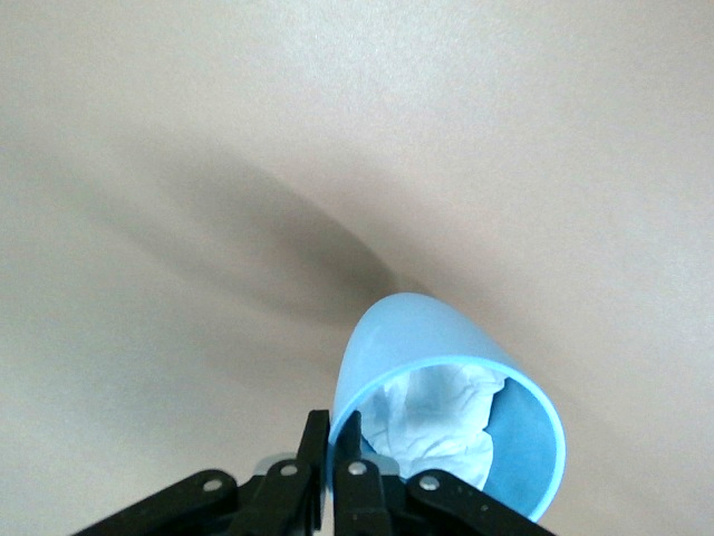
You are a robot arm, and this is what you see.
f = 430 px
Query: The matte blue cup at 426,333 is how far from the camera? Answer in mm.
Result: Approximately 154 mm.
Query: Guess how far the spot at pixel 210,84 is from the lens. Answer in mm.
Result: I'd say 224 mm.
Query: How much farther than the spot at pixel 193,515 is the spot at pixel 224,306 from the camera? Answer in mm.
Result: Just about 167 mm.
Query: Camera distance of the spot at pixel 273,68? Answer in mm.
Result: Maybe 221 mm.
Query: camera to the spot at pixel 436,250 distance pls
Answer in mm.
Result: Maybe 252 mm.
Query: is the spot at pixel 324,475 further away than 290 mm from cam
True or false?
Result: False.
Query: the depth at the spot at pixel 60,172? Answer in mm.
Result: 240 mm.
